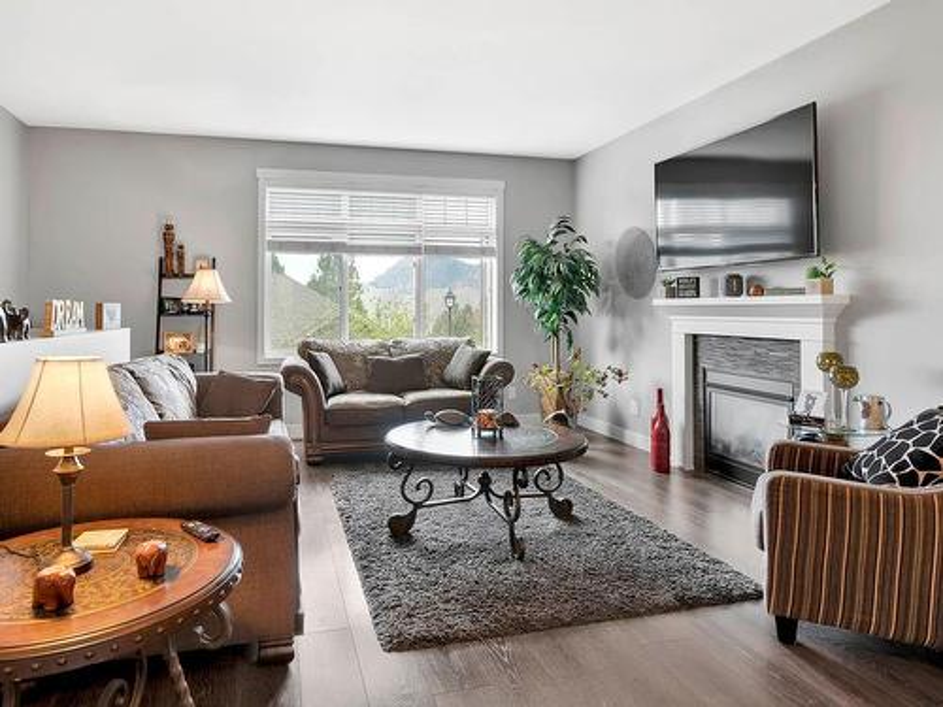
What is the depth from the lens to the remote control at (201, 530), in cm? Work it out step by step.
Edge pixels: (181, 523), (219, 538)
Actual size across the line of sight: about 10.3 cm
Size in the image = sqrt((219 - 181)^2 + (538 - 523)^2) = 41 px
Focal length: about 650 px
Depth = focal length * actual size / size in the image = 650 * 10.3 / 41 = 163.3 cm
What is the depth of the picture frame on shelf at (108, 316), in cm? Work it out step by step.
Edge pixels: (107, 301), (107, 330)
Actual size across the line of sight: about 21.2 cm
Size in the image = 330 - 301 = 29 px
Depth = focal length * actual size / size in the image = 650 * 21.2 / 29 = 475.2 cm
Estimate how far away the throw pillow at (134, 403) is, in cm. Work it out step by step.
Edge pixels: (118, 364), (136, 441)
Actual size across the line of sight: about 32.7 cm
Size in the image = sqrt((136 - 118)^2 + (441 - 364)^2) = 79 px
Depth = focal length * actual size / size in the image = 650 * 32.7 / 79 = 269.1 cm
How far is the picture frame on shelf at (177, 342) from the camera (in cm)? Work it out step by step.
Edge pixels: (162, 344), (196, 344)
Actual size across the line of sight: about 27.6 cm
Size in the image = 196 - 162 = 34 px
Depth = focal length * actual size / size in the image = 650 * 27.6 / 34 = 527.6 cm
